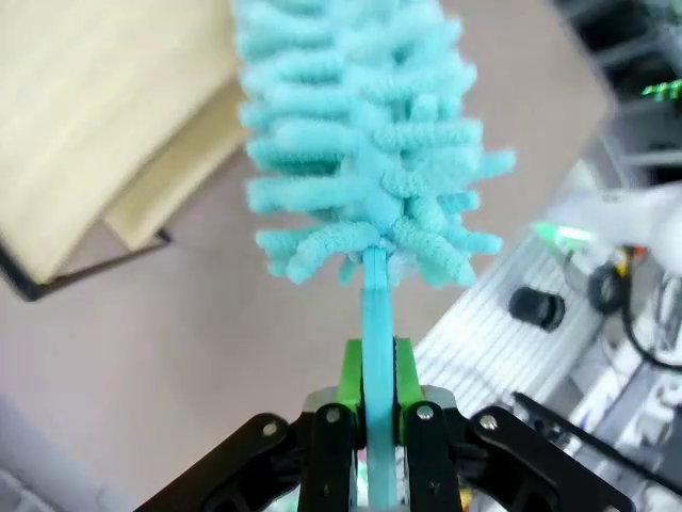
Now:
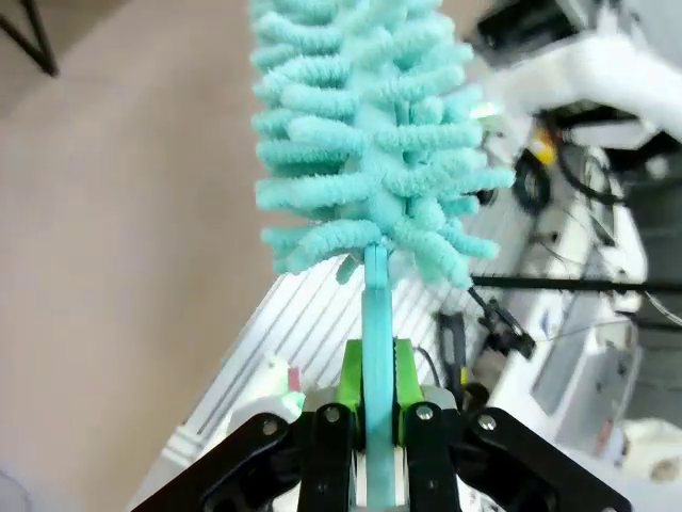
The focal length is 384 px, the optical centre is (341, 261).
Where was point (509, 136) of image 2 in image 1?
[594, 256]
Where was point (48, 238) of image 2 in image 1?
[176, 373]
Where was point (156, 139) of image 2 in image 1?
[265, 304]
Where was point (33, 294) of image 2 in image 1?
[164, 408]
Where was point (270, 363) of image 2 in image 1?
hidden
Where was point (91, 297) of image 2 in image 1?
[211, 415]
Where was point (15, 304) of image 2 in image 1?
[149, 412]
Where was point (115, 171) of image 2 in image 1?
[231, 329]
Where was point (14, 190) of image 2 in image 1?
[144, 334]
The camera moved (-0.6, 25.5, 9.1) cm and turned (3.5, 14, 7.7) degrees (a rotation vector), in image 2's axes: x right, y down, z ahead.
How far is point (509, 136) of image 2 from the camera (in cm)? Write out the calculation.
In image 1: (594, 256)
Lens distortion: too large to triangulate
Depth by eye ≈ 78.1 cm
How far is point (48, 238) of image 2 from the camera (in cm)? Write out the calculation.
In image 1: (176, 373)
Lens distortion: too large to triangulate
Depth by eye ≈ 33.5 cm
